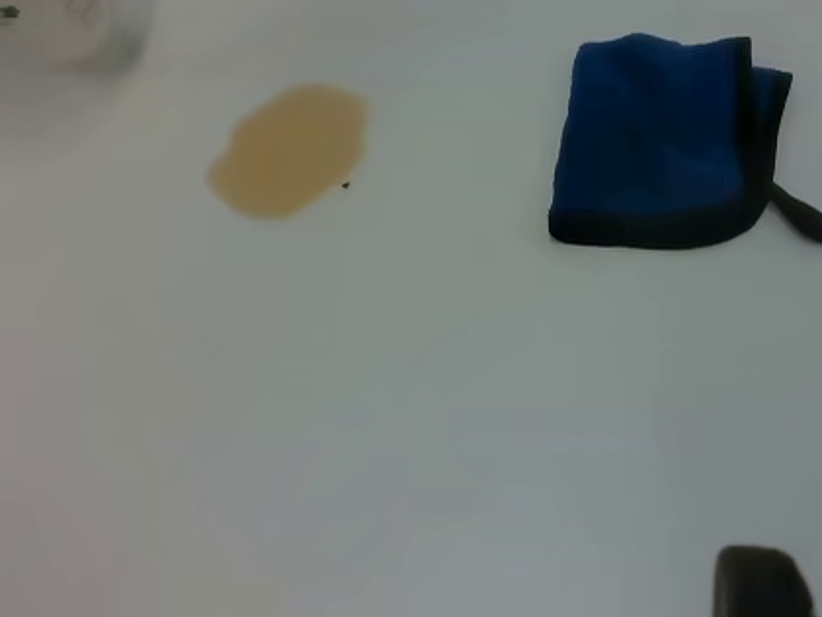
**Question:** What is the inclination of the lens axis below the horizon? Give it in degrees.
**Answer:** 56 deg.

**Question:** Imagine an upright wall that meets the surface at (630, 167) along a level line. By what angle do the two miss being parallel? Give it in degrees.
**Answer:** 88 deg.

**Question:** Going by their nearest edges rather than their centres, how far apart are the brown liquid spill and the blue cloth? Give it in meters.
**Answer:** 0.106m.

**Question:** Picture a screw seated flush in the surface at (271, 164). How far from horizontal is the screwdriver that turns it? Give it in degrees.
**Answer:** 90 deg.

